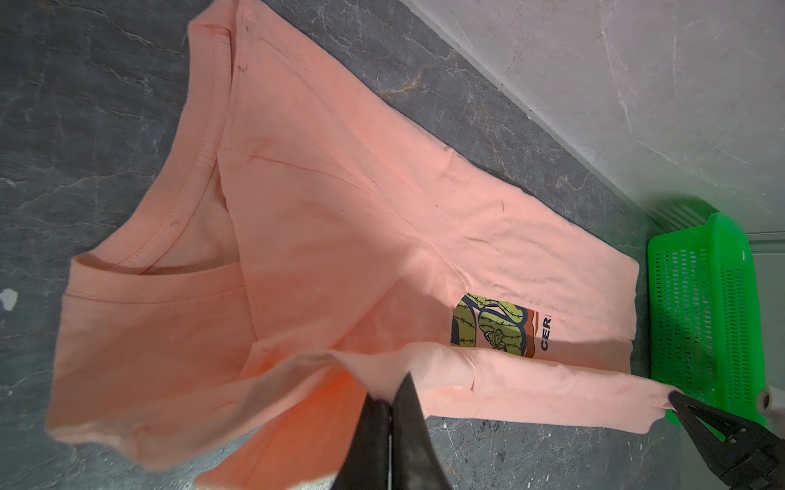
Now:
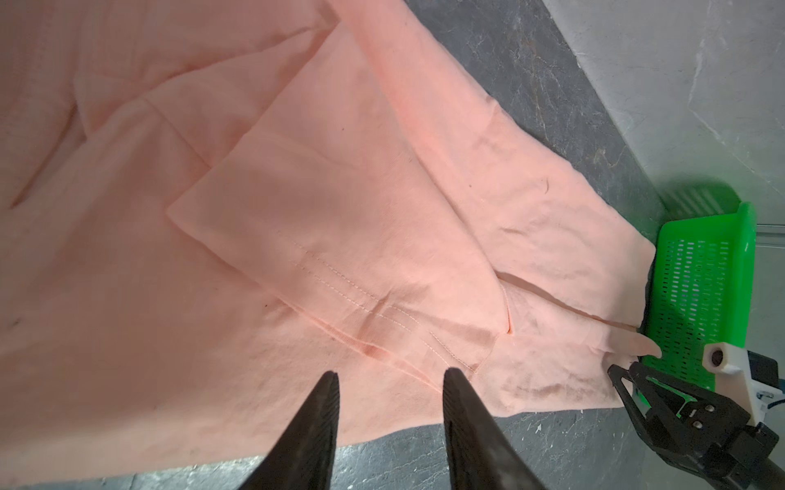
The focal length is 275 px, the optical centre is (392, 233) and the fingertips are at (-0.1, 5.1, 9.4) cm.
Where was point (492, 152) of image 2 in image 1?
[452, 183]
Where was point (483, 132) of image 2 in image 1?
[444, 169]
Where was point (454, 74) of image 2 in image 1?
[417, 134]
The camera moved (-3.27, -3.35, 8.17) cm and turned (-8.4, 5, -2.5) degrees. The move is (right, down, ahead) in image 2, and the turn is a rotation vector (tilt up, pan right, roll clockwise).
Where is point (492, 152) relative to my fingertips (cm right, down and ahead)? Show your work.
In image 1: (452, 183)
Lens distortion: small
With the camera's turn undone = (452, 183) rotated by (8.4, -5, 2.5) degrees = (432, 143)
Shift in x = 432 - 492 = -60 px
Pixels from centre = 432 - 392 = 40 px
Depth = (focal length * move right - pixels from centre * move ahead) / shift = (275 * (-3.27) - 40 * 8.17) / (-60) = (-899.25 - 326.8) / (-60) = -1226.05 / (-60) = 20.4 cm
Right of the camera ≈ 7.5 cm
Down from the camera ≈ -5.6 cm
From the fingertips = (right, down, depth) - fingertips = (7.5, -5.6, 20.4) - (-0.1, 5.1, 9.4) = (7.6, -10.7, 11.0) cm
Between the fingers? no
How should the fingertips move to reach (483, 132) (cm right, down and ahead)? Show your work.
In image 1: (444, 169)
Lens distortion: small
With the camera's turn undone = (444, 169) rotated by (8.4, -5, 2.5) degrees = (425, 128)
Shift in x = 425 - 483 = -58 px
Pixels from centre = 425 - 392 = 33 px
Depth = (focal length * move right - pixels from centre * move ahead) / shift = (275 * (-3.27) - 33 * 8.17) / (-58) = (-899.25 - 269.61) / (-58) = -1168.86 / (-58) = 20.2 cm
Right of the camera ≈ 6.7 cm
Down from the camera ≈ -6.9 cm
From the fingertips = (right, down, depth) - fingertips = (6.7, -6.9, 20.2) - (-0.1, 5.1, 9.4) = (6.8, -12.0, 10.8) cm
Between the fingers? no
